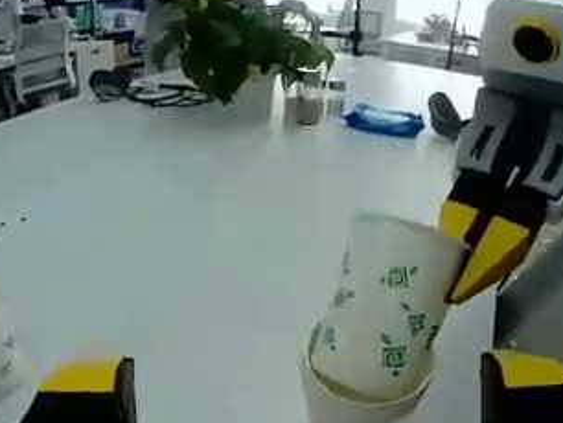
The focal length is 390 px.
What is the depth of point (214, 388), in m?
0.27
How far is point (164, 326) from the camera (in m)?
0.33
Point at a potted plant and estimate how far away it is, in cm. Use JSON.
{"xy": [229, 45], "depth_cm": 74.5}
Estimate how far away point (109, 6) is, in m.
4.88
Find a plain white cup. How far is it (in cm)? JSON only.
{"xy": [346, 422], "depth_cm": 17.2}
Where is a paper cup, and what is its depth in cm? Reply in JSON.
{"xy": [379, 324], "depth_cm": 16.8}
